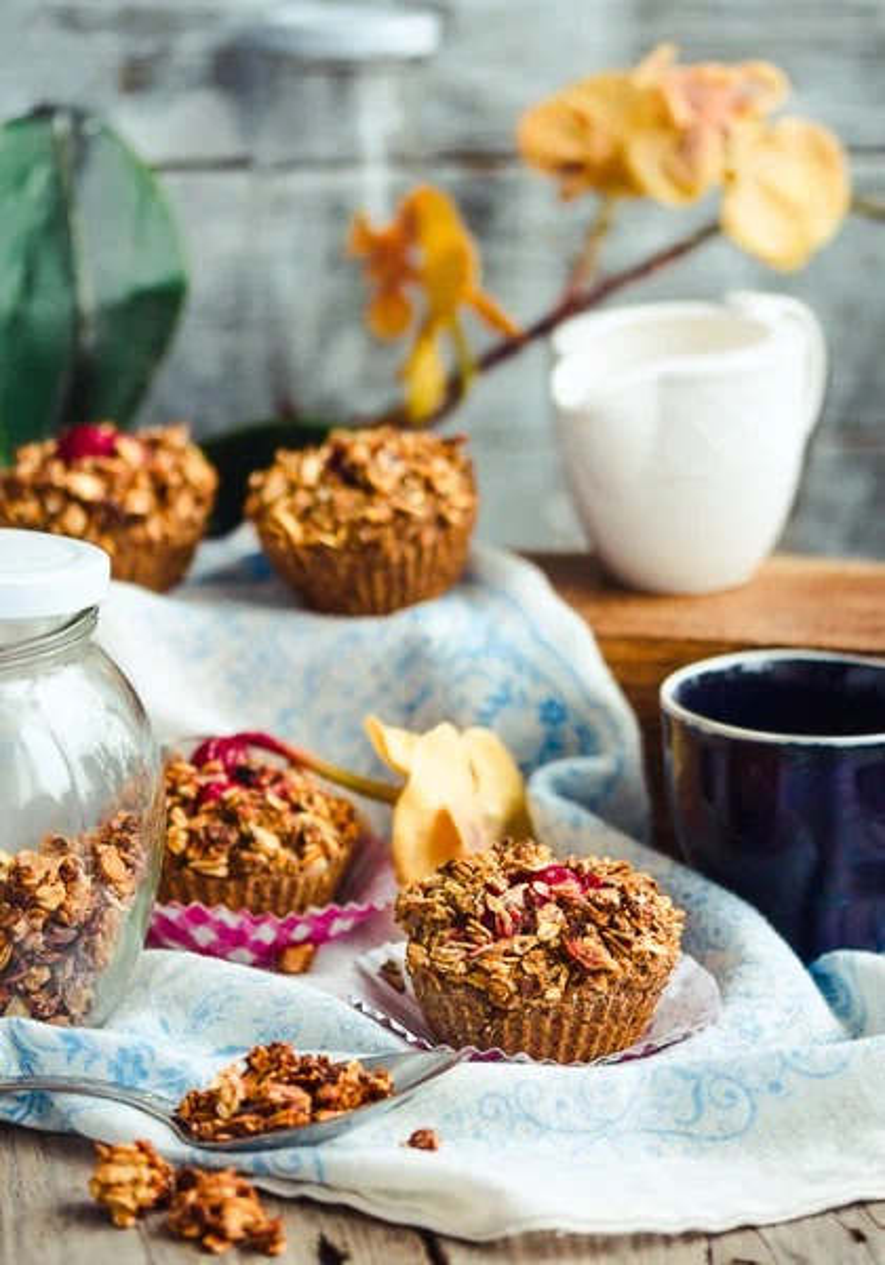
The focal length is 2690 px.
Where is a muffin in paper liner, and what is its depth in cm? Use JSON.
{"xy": [652, 1038], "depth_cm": 66.1}
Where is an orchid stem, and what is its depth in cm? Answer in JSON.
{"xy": [555, 317], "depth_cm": 95.5}
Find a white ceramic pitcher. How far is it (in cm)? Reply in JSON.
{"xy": [687, 433], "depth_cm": 79.3}
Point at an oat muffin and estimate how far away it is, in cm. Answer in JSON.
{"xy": [538, 951], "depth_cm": 63.2}
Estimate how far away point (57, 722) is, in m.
0.653
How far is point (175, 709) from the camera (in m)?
0.779
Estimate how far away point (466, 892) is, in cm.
64.8
